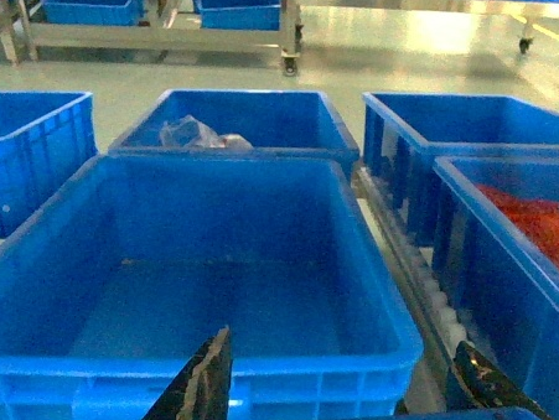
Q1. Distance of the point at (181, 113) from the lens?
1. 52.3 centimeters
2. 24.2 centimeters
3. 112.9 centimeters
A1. 3.

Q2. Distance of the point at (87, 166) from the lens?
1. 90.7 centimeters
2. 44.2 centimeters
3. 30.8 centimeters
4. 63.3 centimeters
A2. 4.

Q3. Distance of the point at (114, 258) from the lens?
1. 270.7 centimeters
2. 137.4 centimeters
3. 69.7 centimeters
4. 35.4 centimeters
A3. 3.

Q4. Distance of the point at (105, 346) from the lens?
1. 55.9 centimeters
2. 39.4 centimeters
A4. 1.

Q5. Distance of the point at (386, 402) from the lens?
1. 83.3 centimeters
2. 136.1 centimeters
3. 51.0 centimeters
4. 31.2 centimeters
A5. 4.

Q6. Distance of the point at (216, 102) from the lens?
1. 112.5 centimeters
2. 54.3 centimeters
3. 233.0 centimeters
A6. 1.

